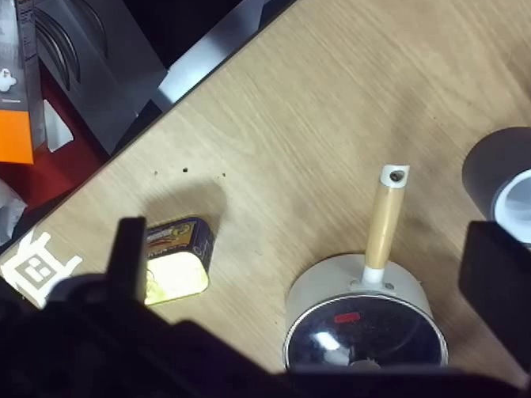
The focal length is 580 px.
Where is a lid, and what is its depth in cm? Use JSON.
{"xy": [364, 330], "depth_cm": 59.8}
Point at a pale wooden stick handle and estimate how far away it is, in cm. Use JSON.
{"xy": [388, 197], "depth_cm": 53.4}
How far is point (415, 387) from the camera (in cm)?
9.2
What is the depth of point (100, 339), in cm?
10.3
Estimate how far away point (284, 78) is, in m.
0.602
